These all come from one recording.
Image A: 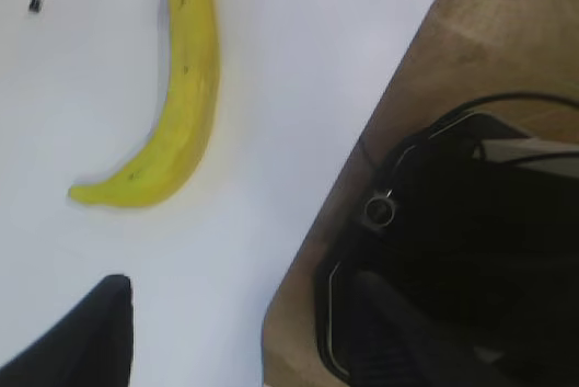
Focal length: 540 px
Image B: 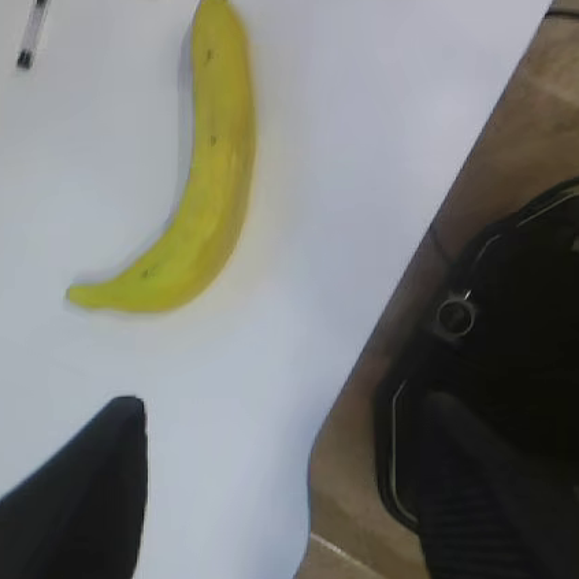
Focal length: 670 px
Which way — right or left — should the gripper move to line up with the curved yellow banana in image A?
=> left
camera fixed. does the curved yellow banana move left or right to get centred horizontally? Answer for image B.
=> right
